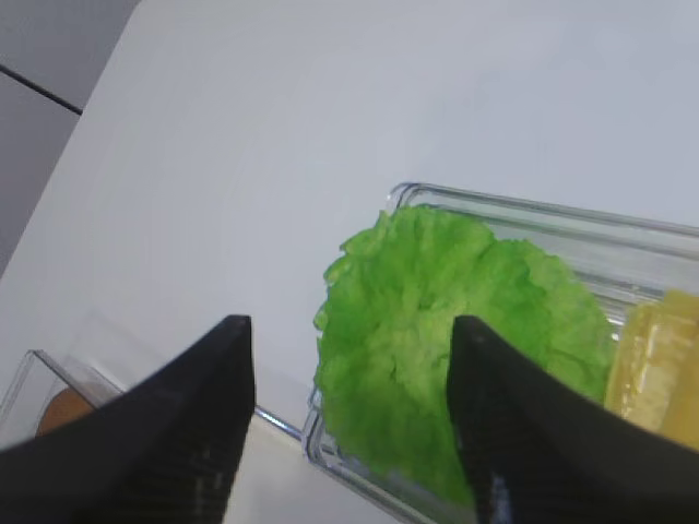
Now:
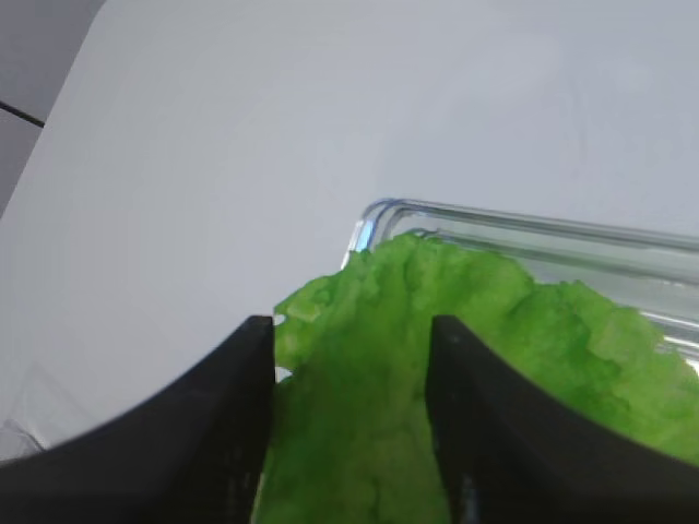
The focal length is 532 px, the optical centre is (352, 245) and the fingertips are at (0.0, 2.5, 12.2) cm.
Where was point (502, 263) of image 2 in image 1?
[473, 224]
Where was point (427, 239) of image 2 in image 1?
[430, 209]
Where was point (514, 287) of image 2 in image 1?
[481, 240]
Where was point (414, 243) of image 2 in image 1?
[421, 210]
